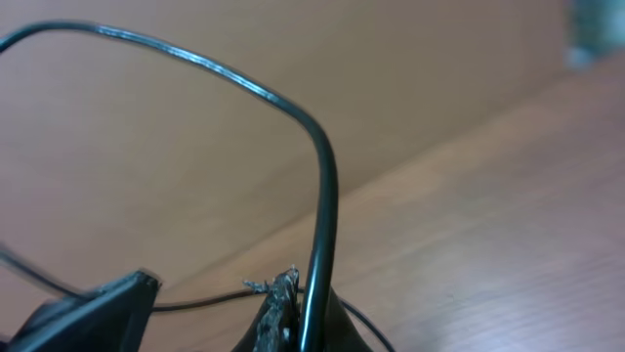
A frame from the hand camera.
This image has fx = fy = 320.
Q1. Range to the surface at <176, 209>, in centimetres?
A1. 60.7

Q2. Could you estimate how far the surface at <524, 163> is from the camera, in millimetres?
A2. 452

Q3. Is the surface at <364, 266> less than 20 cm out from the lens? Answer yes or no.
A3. No.

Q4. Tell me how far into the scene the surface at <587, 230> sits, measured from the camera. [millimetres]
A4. 367

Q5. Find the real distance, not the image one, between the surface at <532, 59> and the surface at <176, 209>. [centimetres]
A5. 64.4

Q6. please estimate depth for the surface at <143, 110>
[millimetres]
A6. 459

